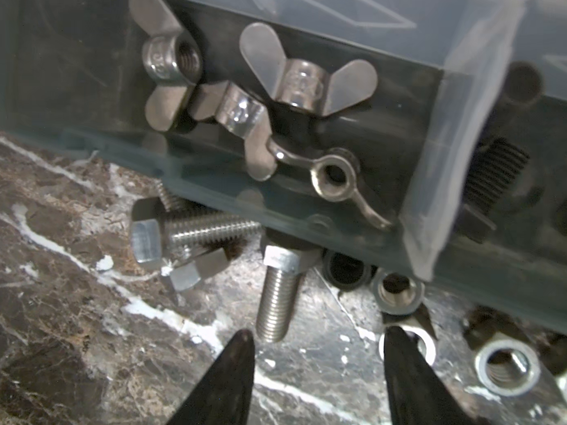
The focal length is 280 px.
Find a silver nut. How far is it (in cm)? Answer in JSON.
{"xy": [507, 364], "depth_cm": 11.8}
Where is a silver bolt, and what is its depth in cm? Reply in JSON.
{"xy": [291, 255], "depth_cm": 10.9}
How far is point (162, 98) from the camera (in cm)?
12.1
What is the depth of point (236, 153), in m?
0.13
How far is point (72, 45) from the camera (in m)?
0.11
